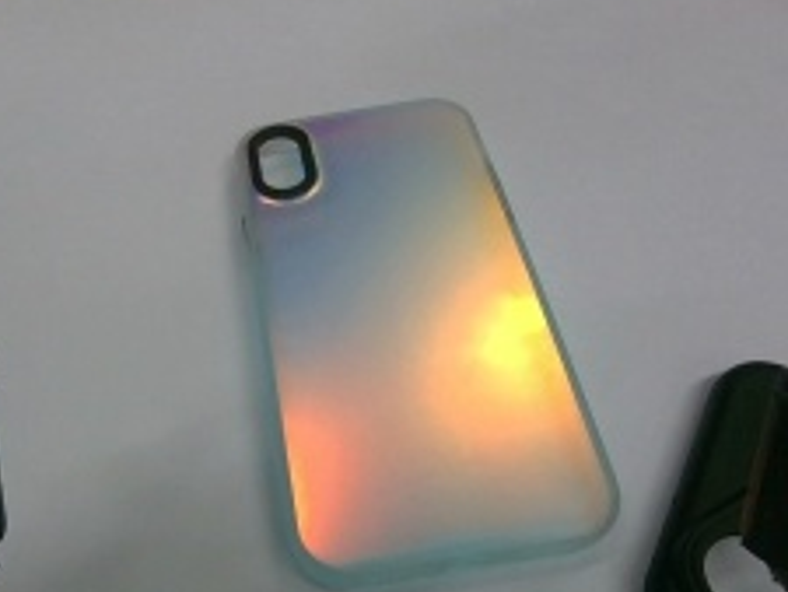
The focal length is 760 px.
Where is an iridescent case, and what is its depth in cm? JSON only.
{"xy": [443, 460], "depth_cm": 17.8}
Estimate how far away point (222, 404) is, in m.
0.195
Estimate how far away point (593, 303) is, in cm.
20.8
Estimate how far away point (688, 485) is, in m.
0.170
